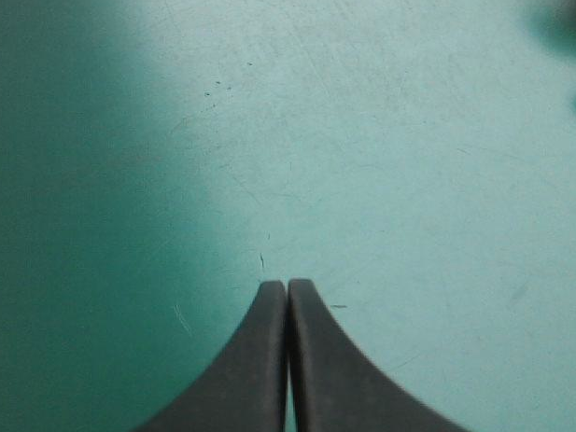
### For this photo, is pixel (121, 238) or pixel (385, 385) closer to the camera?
pixel (385, 385)

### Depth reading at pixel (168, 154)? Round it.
approx. 0.31 metres

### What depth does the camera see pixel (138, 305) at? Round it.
approx. 0.26 metres

